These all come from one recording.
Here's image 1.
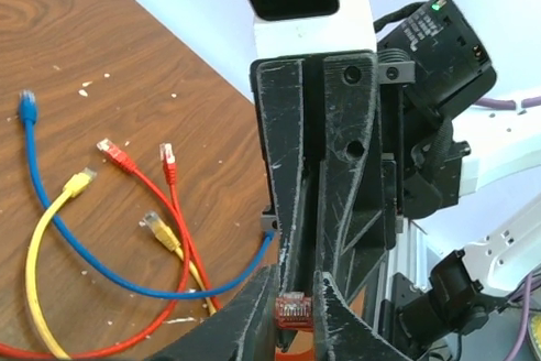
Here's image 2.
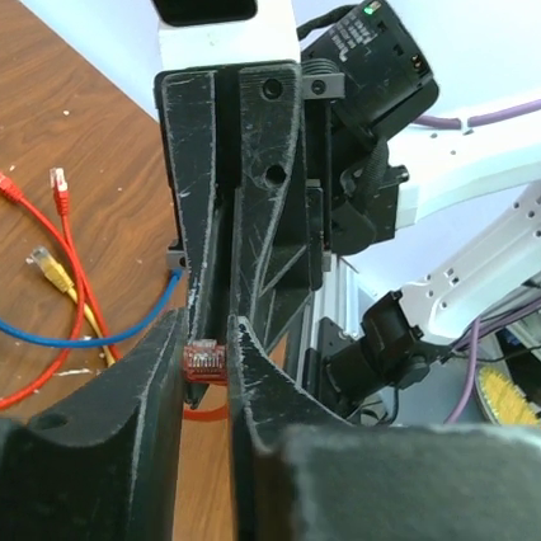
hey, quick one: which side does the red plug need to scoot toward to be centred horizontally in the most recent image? right
